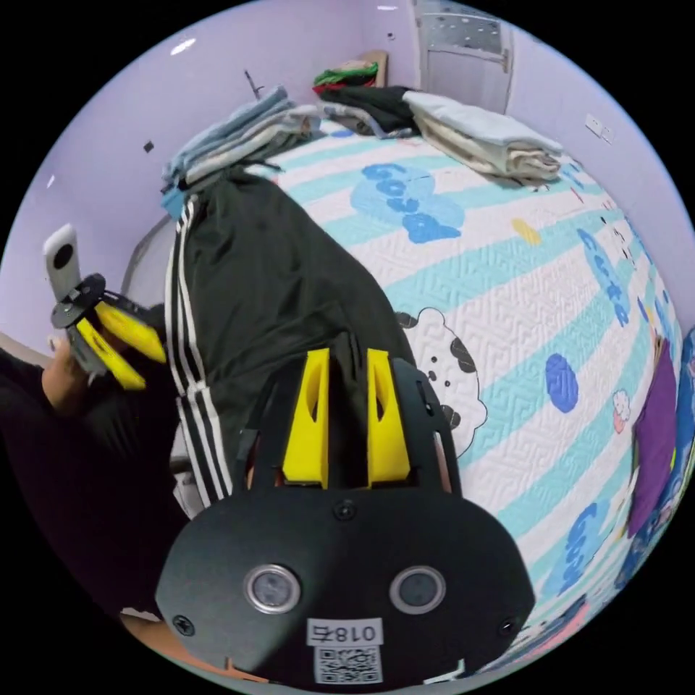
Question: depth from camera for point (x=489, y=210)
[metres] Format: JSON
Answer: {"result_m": 0.229}

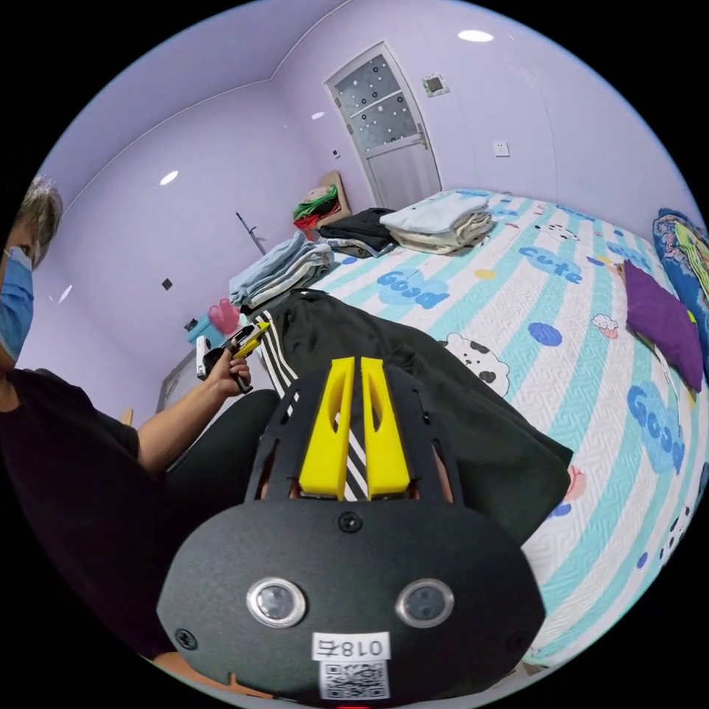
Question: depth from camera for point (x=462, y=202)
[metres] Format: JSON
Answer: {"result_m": 0.578}

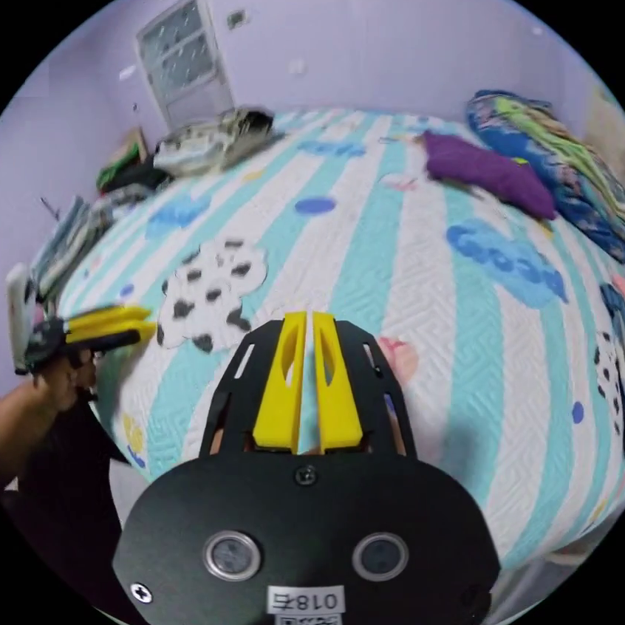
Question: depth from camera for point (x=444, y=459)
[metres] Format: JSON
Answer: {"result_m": 0.120}

